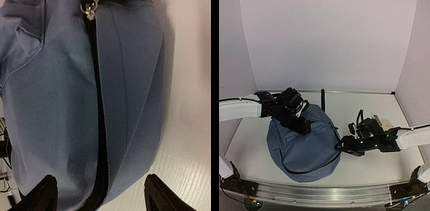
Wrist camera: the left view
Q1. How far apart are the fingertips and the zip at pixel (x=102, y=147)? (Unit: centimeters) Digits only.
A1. 2.4

